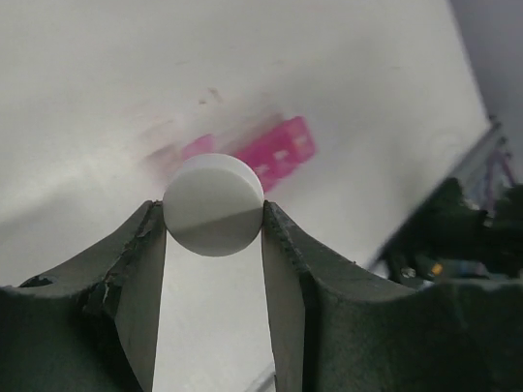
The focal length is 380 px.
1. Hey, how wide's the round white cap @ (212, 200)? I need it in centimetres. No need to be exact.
4 cm or so.
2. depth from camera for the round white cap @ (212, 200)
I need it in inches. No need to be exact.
I'd estimate 5 in.
